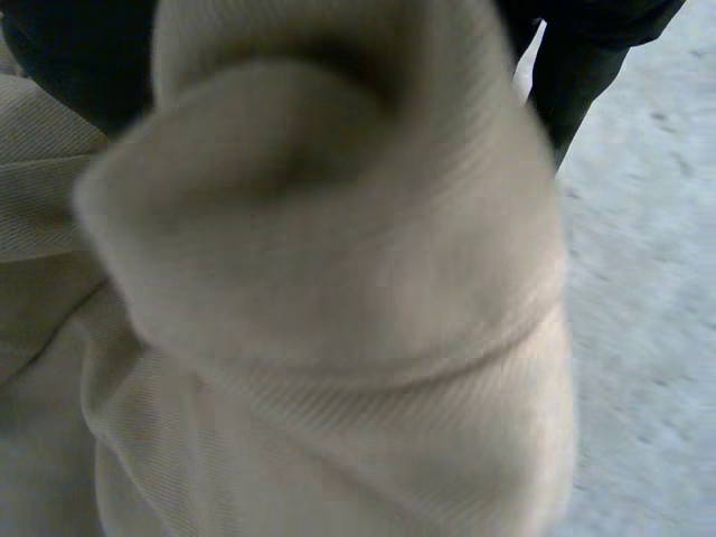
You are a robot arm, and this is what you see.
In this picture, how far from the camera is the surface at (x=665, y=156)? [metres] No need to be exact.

0.60

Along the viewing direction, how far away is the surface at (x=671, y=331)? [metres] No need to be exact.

0.55

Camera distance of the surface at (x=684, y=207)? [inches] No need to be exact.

23

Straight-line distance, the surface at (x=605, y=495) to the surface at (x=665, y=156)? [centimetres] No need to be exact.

45

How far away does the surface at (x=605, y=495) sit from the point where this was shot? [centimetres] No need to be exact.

51

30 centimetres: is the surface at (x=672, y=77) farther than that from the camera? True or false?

true

